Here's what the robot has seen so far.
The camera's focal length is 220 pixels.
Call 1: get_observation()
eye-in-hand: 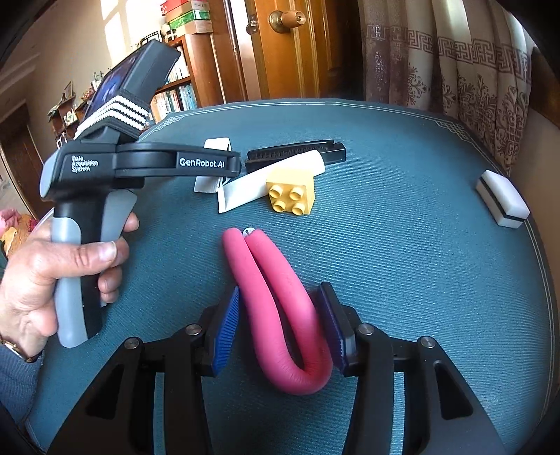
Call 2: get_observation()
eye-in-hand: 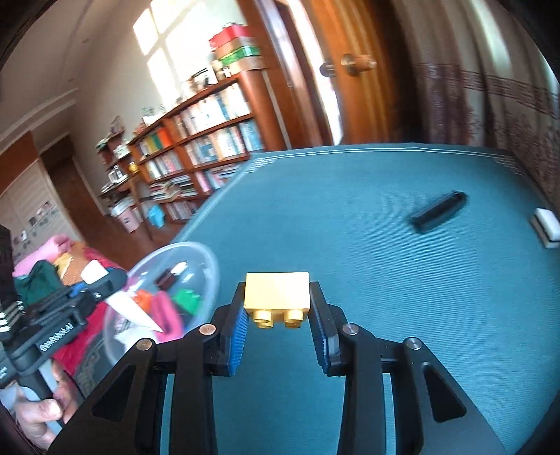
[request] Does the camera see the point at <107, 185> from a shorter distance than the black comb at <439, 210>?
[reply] No
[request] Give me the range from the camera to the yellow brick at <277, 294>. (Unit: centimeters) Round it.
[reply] 10 cm
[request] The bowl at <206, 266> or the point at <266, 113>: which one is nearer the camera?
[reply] The bowl at <206, 266>
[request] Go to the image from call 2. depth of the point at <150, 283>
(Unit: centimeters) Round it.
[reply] 32 cm
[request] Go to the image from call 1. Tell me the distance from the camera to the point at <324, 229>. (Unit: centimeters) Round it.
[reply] 15 cm
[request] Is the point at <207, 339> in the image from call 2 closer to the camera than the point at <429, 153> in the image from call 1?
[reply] Yes
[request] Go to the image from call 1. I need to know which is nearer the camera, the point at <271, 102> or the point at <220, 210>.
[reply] The point at <220, 210>
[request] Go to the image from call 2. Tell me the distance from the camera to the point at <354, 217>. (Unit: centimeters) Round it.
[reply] 29 cm
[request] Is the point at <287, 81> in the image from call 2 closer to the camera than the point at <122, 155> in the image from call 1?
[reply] No
